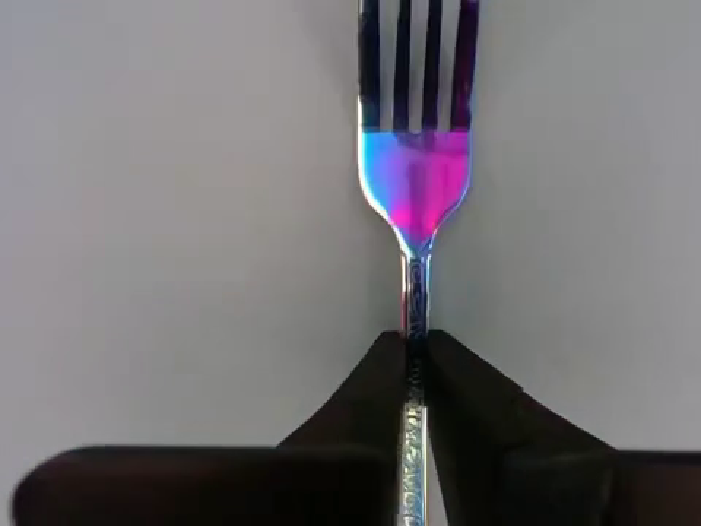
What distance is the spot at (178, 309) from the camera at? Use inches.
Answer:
It's about 4.2 inches away.
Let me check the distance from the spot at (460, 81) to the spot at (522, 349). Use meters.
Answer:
About 0.060 meters apart.
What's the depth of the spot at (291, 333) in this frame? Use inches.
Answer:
4.2 inches or so.
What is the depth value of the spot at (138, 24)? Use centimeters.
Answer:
Close to 9.9 centimeters.
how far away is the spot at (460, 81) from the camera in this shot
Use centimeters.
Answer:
About 9.8 centimeters from the camera.
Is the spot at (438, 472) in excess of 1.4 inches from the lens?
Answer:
Yes
